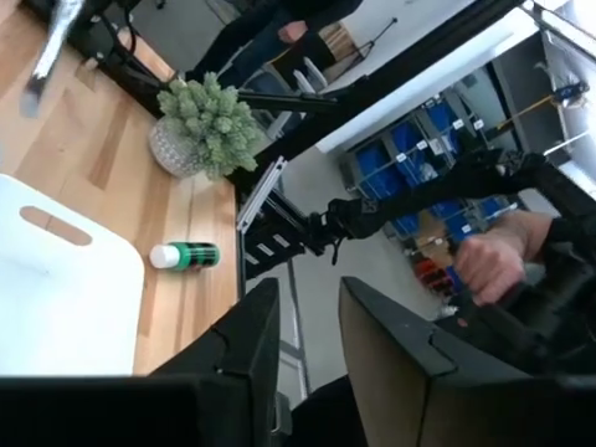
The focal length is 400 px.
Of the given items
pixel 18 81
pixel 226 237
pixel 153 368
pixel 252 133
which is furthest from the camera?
pixel 226 237

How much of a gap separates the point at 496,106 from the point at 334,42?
1886mm

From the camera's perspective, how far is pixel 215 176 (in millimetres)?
557

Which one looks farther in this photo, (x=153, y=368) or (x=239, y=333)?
(x=153, y=368)

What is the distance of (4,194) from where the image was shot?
0.893ft

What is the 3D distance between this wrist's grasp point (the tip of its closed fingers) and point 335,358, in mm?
2814

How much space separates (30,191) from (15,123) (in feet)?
0.564

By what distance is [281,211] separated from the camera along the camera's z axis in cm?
82.9

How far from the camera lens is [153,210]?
1.688ft

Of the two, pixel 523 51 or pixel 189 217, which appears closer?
pixel 189 217

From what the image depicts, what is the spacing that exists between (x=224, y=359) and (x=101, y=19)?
2.069ft

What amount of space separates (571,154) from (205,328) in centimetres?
496.3

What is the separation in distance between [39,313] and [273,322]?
1.059 ft

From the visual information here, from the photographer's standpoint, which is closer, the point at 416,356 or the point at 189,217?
the point at 416,356

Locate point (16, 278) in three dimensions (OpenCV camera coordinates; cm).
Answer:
(-23.2, 4.6, 31.7)

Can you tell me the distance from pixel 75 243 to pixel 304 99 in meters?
0.432

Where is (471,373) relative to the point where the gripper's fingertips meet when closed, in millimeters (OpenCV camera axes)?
(21, 2, -50)

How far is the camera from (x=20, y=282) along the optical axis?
317mm

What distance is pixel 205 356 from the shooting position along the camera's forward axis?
2.45 inches

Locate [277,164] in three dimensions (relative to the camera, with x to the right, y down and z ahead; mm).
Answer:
(-37, -104, 712)

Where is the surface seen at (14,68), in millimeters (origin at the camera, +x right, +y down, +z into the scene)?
(-317, -173, 431)

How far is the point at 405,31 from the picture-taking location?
416.2cm

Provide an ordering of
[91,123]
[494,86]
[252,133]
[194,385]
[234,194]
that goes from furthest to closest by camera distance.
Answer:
[494,86] > [234,194] > [252,133] > [91,123] > [194,385]

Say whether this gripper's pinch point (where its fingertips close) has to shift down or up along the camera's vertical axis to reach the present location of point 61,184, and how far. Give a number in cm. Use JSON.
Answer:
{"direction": "up", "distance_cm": 6.1}

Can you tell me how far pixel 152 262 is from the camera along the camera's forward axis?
1.515 feet

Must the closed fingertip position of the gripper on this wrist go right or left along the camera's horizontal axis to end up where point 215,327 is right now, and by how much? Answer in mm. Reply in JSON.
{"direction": "left", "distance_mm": 20}

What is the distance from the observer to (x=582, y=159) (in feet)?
13.705
